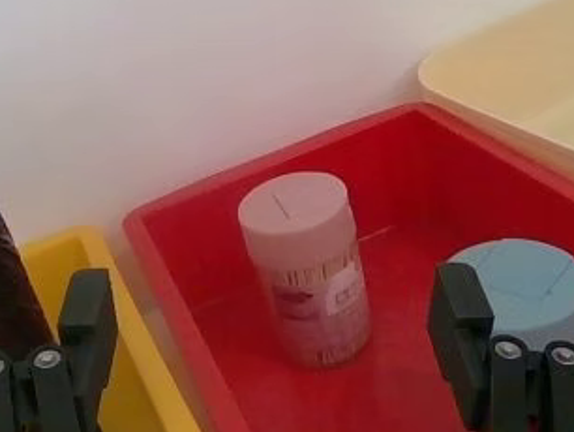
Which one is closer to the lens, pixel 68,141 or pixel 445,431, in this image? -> Pixel 445,431
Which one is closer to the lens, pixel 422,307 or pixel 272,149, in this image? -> Pixel 422,307
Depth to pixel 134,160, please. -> 40.1 centimeters
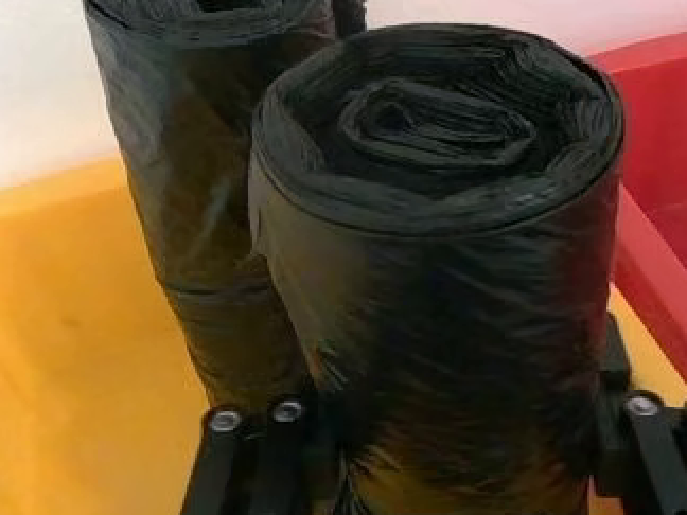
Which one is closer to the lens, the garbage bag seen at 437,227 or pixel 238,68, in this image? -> The garbage bag seen at 437,227
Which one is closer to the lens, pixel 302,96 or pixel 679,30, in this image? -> Pixel 302,96
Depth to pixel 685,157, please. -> 30.0 centimeters
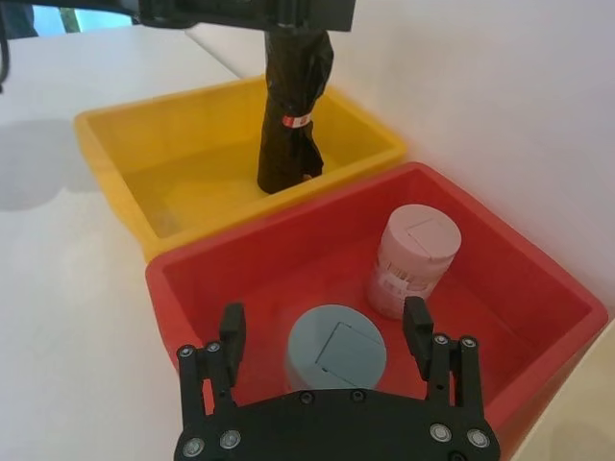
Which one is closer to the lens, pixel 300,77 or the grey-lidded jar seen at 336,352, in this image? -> The grey-lidded jar seen at 336,352
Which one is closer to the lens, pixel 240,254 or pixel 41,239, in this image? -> Pixel 240,254
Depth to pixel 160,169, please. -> 39.0 centimeters
